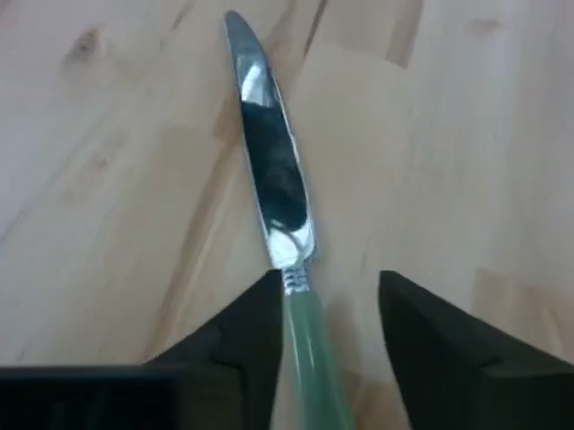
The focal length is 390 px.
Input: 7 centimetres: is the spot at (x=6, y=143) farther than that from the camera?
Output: Yes
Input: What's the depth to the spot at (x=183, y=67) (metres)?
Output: 0.157 metres
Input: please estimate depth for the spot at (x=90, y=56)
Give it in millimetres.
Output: 154 millimetres
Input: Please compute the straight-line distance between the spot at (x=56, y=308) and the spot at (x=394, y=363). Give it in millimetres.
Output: 102 millimetres
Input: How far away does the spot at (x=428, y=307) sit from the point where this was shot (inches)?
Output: 3.1 inches
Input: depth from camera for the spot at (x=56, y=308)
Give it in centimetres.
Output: 12.1 centimetres
